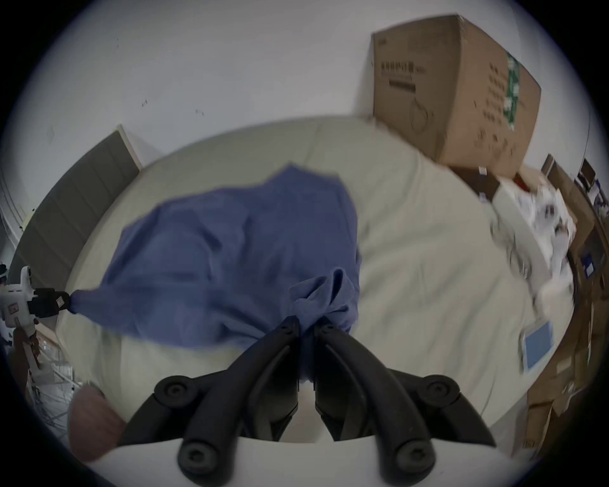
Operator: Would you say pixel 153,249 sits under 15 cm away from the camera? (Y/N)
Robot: N
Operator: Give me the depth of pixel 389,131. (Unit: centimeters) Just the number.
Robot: 57.1
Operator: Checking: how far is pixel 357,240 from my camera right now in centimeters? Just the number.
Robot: 25.9
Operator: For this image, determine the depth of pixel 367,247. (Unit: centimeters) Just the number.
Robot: 25.1
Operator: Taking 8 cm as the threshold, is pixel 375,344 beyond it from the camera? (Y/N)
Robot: Y
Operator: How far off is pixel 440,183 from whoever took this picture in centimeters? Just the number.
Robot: 34.0
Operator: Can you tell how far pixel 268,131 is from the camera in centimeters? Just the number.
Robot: 64.3
